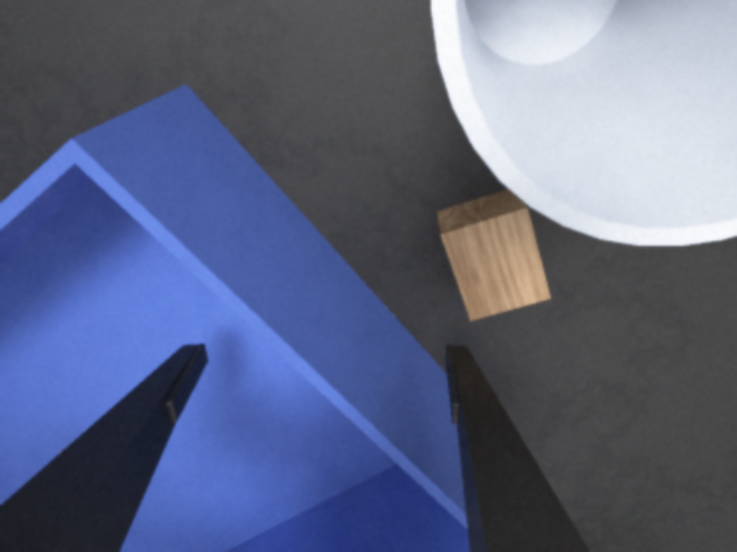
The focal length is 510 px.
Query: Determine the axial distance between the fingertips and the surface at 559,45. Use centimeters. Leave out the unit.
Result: 2.6
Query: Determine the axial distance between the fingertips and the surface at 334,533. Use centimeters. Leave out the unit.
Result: 0.7
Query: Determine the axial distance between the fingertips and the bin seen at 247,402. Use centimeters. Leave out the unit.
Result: 2.8
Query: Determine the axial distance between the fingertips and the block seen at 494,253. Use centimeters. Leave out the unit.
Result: 1.1
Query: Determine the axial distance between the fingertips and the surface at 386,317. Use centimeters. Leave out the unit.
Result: 2.4
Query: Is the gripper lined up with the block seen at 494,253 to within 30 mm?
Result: no
